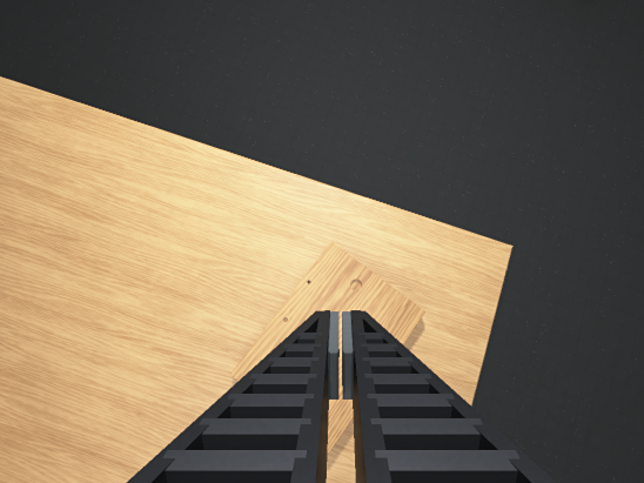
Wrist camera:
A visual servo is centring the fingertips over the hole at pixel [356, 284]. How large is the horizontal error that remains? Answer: about 3.4 centimetres
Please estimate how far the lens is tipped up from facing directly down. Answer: about 8°
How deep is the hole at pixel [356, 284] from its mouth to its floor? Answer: about 0.4 centimetres
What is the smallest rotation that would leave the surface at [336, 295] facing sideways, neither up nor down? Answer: about 90°
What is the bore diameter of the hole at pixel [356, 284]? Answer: about 1.4 centimetres
